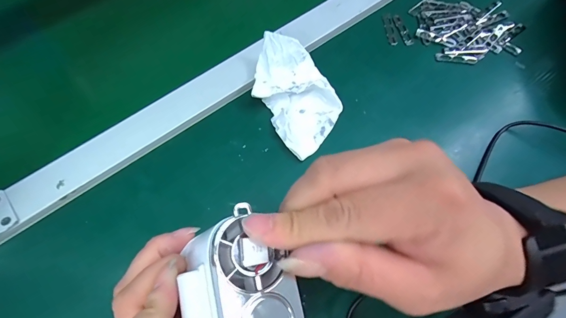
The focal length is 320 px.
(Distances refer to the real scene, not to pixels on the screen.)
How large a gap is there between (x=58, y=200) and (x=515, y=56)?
48.1cm

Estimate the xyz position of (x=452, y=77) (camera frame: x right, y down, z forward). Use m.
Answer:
(0.179, -0.086, 0.334)

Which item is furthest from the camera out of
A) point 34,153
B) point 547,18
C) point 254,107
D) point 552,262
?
point 34,153

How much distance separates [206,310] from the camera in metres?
0.135

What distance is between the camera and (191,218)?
0.282m

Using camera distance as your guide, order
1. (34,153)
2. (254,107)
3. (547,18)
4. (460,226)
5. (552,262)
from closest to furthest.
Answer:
1. (460,226)
2. (552,262)
3. (254,107)
4. (547,18)
5. (34,153)

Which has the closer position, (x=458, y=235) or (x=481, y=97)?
(x=458, y=235)

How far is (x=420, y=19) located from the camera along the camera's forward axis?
1.195 ft

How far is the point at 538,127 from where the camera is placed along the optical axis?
300 millimetres

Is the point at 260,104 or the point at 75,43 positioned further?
the point at 75,43

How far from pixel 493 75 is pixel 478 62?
0.021m

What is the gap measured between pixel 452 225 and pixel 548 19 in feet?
1.345

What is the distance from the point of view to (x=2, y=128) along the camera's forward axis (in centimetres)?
61.9

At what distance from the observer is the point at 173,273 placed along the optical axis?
147 millimetres

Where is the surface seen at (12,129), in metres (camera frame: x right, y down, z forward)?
(-0.534, -0.058, 0.626)

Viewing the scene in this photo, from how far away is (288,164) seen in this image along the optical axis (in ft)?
0.968

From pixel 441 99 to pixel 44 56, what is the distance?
727mm

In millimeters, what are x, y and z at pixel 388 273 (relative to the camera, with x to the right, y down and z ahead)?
(44, 48, 133)

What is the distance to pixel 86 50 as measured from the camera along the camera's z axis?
66.8 cm

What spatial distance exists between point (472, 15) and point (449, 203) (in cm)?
33.8

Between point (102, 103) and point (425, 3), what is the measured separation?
25.37 inches

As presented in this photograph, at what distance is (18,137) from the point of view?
24.90 inches

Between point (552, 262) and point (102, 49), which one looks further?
point (102, 49)
